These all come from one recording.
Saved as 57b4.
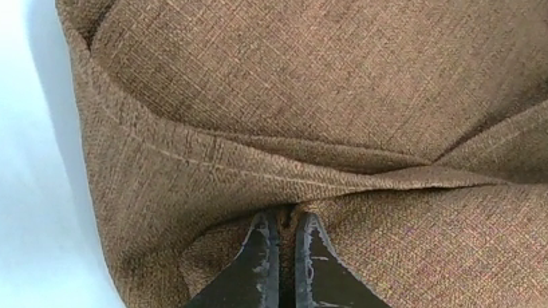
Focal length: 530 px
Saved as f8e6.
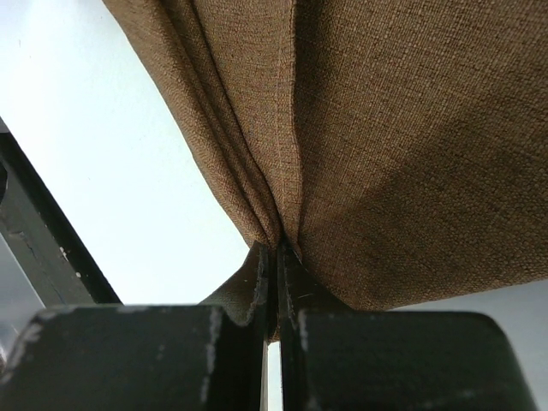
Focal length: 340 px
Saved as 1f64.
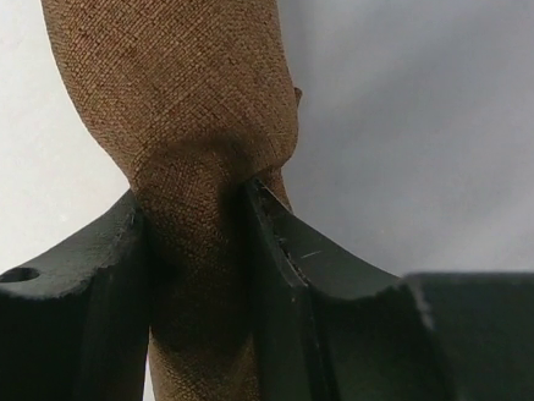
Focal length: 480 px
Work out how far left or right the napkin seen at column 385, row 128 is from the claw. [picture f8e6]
Right 40 millimeters.
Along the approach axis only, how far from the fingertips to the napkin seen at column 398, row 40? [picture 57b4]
About 59 millimeters.
